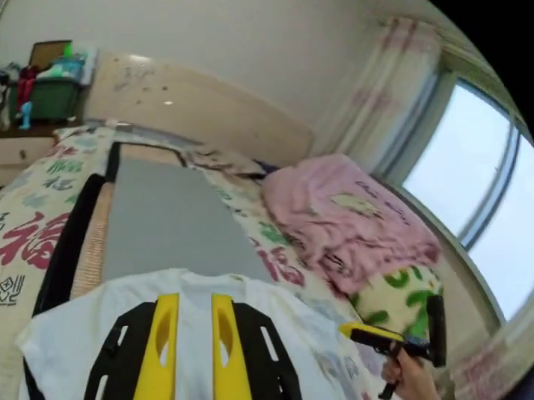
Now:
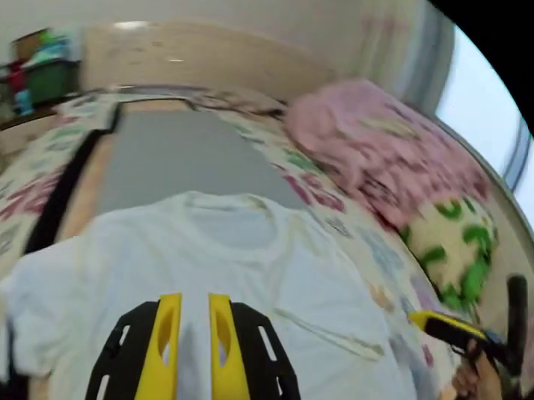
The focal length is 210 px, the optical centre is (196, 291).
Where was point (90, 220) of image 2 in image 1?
[97, 287]
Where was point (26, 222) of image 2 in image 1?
[28, 275]
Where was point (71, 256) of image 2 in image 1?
[84, 323]
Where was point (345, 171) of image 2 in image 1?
[309, 247]
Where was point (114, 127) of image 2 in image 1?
[113, 174]
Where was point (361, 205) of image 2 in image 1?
[319, 276]
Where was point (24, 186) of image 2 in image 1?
[23, 225]
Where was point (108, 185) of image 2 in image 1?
[111, 248]
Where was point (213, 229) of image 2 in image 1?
[203, 309]
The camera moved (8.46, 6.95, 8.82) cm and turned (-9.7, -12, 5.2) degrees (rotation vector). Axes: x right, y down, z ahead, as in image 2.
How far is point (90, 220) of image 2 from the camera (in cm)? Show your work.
Same point in image 1: (97, 287)
Lens distortion: too large to triangulate
Depth: about 37.1 cm
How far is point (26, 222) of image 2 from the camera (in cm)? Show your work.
Same point in image 1: (28, 275)
Lens distortion: too large to triangulate
Depth: about 34.7 cm
